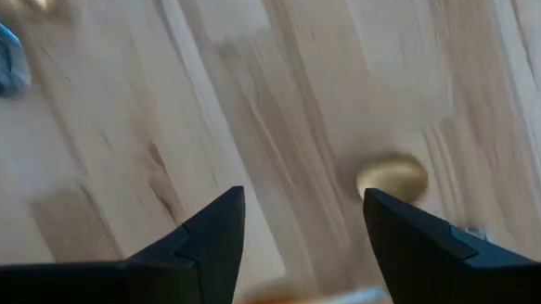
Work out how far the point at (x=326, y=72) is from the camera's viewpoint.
17.1 centimeters

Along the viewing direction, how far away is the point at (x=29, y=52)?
17.6 centimeters

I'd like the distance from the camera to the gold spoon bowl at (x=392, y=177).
17.7 centimeters

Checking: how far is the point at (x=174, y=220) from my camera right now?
18.5 centimeters

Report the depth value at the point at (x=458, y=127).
17.2 centimeters

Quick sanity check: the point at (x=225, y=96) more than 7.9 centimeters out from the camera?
yep

